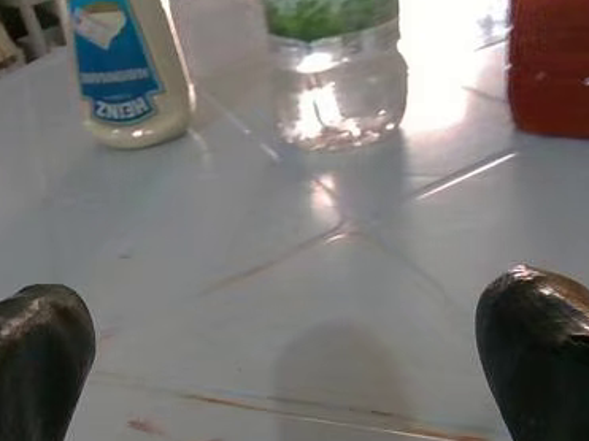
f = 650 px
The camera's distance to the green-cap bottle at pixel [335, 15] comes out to 0.28 m.
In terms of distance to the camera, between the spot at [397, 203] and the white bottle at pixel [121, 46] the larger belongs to the white bottle at pixel [121, 46].
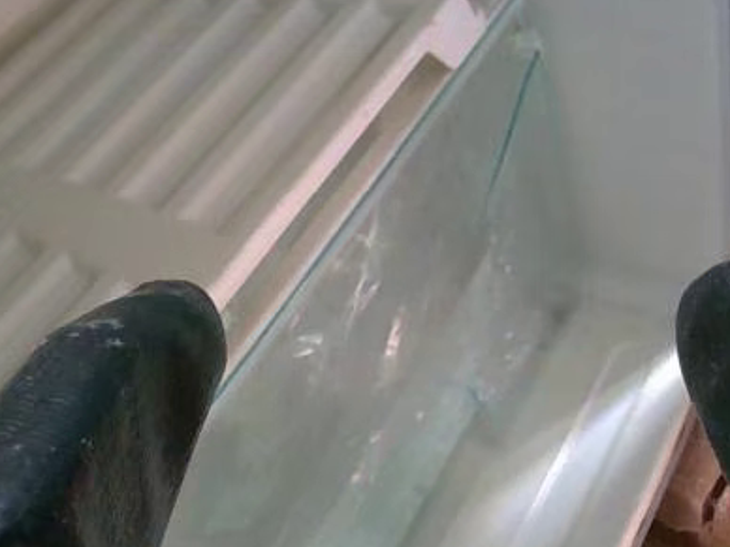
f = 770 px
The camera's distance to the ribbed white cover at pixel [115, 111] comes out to 0.33 m.
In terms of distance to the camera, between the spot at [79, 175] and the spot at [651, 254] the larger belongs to the spot at [651, 254].
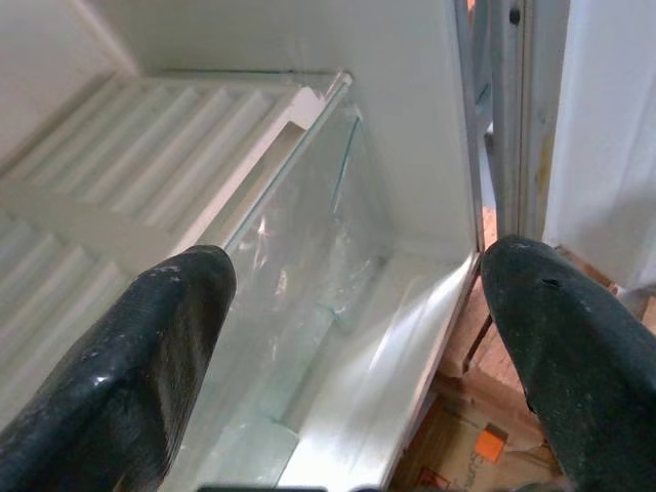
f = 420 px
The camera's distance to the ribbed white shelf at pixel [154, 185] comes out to 0.26 m.
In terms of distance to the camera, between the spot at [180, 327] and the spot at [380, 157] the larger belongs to the spot at [380, 157].
